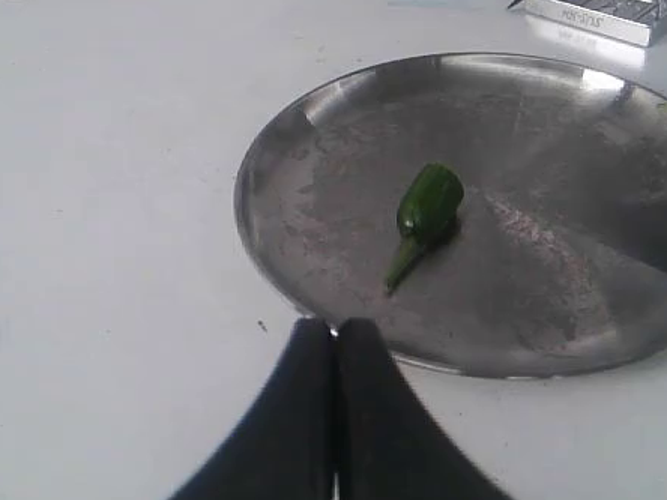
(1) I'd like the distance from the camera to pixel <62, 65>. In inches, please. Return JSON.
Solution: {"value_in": 21.2}
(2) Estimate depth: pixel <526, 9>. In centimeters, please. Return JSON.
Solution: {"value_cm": 54.7}
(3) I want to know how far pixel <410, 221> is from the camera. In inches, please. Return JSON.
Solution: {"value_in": 13.8}
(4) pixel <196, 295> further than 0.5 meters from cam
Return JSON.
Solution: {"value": false}
